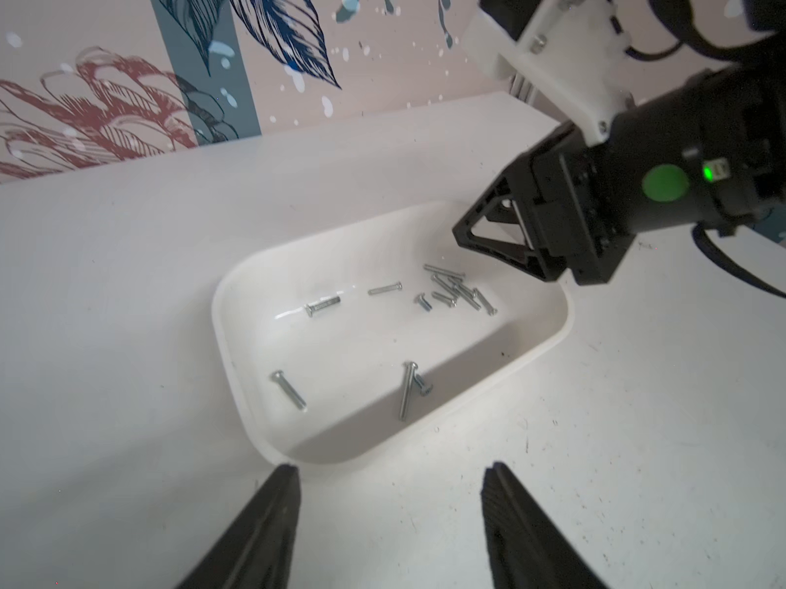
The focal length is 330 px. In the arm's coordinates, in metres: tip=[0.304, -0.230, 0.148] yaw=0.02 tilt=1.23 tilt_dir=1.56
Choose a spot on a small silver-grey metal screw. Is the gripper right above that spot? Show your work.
Small silver-grey metal screw: pixel (278, 377)
Spot straight below the gripper: (368, 551)
Offset right in the image ≈ -0.074 m
Offset up in the image ≈ 0.100 m
Image right, in the arm's axes = (cos(yaw), sin(yaw)) = (cos(0.02), sin(0.02)) = (1.000, 0.020)
Image up, in the arm's axes = (-sin(yaw), cos(yaw)) = (-0.020, 1.000)
Move = offset right × image right + offset up × image up = -0.074 × (1.000, 0.020) + 0.100 × (-0.020, 1.000) = (-0.076, 0.099) m
New position = tip + move = (0.304, -0.230) + (-0.076, 0.099) = (0.228, -0.131) m
Distance to move = √((-0.076)² + 0.099²) = 0.125 m
Lined up (within 0.02 m)? 0.125 ≥ 0.02, so no
